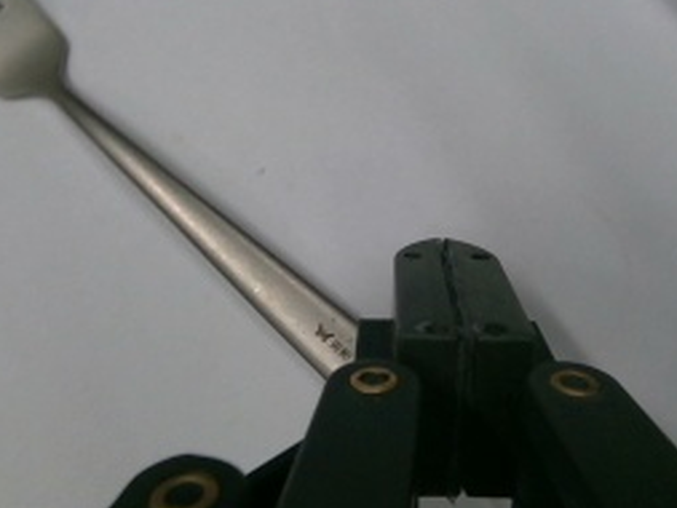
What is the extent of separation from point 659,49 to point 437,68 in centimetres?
4.8

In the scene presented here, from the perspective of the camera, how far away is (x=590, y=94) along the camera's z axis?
0.12 meters

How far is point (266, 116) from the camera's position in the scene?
134 millimetres

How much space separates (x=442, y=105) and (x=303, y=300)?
0.05 metres

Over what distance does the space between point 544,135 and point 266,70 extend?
0.215ft

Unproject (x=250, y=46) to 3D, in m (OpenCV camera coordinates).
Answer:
(-0.021, -0.050, 0.141)

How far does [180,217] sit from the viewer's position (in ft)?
0.41

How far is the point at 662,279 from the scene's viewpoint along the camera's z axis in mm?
105

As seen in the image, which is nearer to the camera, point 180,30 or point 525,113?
point 525,113

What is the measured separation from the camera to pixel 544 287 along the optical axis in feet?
0.36

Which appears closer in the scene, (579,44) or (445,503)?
(445,503)

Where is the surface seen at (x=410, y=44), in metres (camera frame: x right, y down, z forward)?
(0.017, -0.049, 0.133)

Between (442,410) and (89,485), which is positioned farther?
(89,485)

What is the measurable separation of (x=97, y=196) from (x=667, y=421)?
0.408ft

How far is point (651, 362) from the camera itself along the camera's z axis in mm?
101

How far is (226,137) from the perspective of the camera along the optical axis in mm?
134

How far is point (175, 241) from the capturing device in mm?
127

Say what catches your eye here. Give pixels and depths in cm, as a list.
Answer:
- fork (177,225): 12.7 cm
